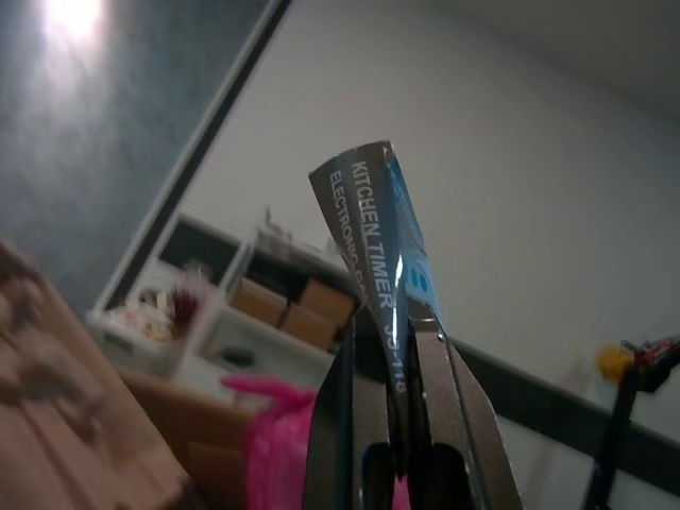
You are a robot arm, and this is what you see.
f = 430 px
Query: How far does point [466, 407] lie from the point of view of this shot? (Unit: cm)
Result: 7.1 centimeters
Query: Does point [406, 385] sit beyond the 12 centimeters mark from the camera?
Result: nope
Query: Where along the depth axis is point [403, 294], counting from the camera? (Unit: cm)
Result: 8.7 centimeters
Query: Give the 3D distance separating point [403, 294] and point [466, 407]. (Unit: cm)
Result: 2.5 centimeters
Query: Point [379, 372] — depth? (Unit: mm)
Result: 76 millimeters
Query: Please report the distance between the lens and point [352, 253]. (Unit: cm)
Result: 9.1 centimeters
